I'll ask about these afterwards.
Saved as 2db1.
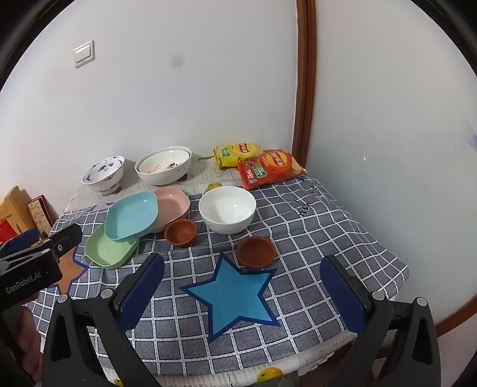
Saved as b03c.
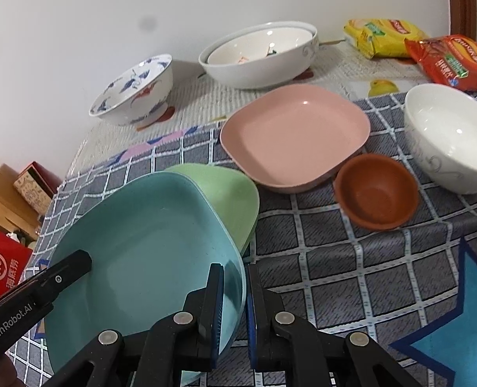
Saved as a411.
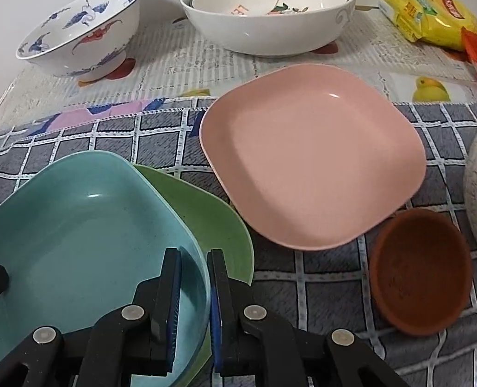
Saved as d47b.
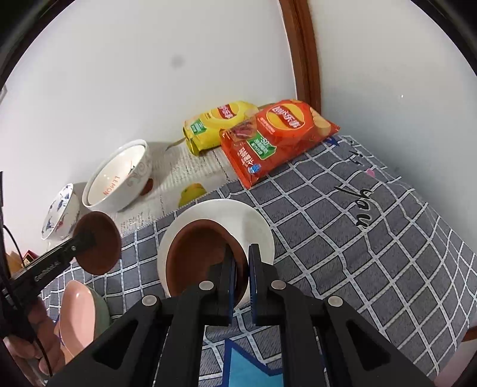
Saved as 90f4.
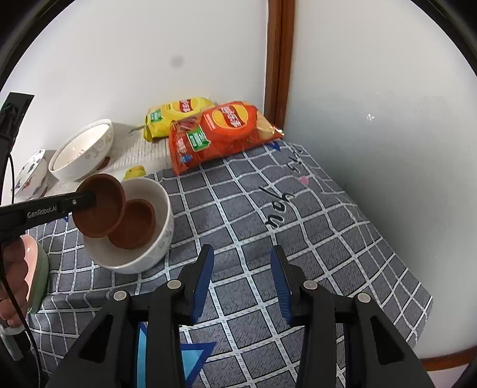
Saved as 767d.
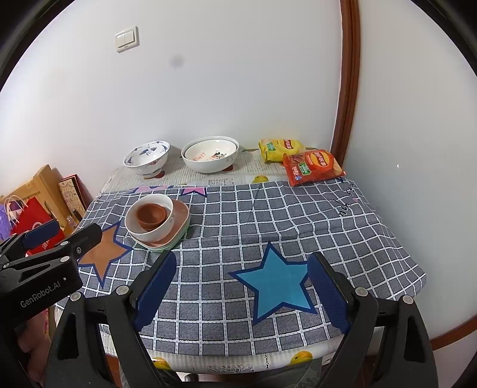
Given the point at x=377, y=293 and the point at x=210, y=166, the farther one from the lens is the point at x=210, y=166.
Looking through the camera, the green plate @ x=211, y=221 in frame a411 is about 16.0cm away.
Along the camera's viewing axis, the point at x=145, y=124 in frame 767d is 60.0cm out.
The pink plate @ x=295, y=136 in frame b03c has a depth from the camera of 26.1cm.
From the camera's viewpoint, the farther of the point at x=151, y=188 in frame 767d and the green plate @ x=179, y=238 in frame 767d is the point at x=151, y=188 in frame 767d.
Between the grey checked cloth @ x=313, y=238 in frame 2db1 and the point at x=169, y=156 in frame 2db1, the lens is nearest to the grey checked cloth @ x=313, y=238 in frame 2db1.
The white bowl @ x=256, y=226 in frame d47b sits 18.4cm from the camera.
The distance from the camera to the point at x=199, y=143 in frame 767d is 65.1cm.
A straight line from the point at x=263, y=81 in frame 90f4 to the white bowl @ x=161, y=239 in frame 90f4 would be 52.7cm long.
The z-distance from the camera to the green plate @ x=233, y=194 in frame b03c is 20.5cm.
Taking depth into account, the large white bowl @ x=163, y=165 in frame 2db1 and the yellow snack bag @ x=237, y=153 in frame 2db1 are 27.2cm apart.
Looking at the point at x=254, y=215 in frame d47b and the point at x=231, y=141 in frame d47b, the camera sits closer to the point at x=254, y=215 in frame d47b.
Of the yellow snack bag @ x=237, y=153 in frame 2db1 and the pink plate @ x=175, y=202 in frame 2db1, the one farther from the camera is the yellow snack bag.
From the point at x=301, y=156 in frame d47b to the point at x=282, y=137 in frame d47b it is 5.5cm.
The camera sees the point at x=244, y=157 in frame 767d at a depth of 66.9cm.
